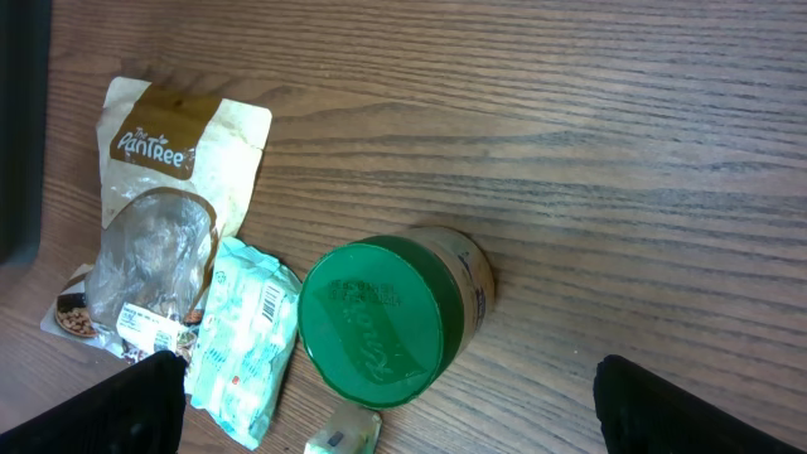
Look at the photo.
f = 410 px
The span of the teal packet along its longest direction is 12.5 centimetres.
In the depth comparison of the teal packet and the green-lidded jar, the closer one is the green-lidded jar.
